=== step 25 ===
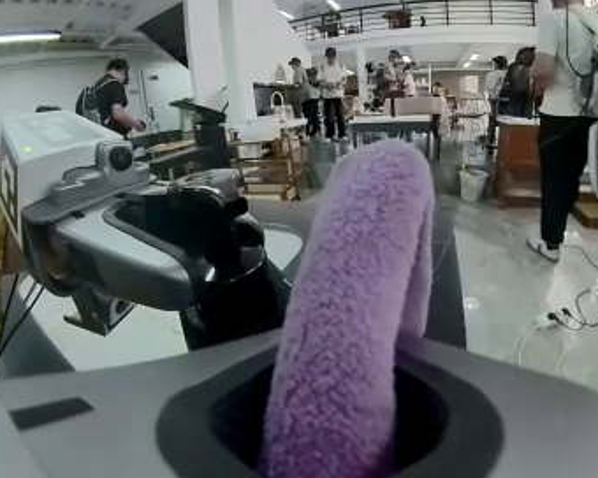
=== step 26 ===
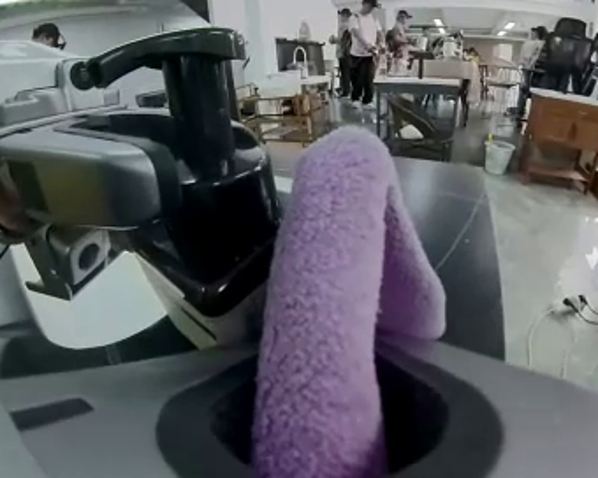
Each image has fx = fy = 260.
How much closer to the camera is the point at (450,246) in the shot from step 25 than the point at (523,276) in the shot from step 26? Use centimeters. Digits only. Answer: 77
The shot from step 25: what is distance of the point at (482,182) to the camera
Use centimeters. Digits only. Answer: 203
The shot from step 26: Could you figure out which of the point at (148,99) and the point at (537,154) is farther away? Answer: point at (148,99)
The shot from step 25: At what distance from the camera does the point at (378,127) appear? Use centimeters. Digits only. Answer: 215
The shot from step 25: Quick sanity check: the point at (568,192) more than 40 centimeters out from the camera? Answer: yes
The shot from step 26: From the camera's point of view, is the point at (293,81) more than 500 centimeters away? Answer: no
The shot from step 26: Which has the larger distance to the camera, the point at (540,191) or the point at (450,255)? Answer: point at (540,191)
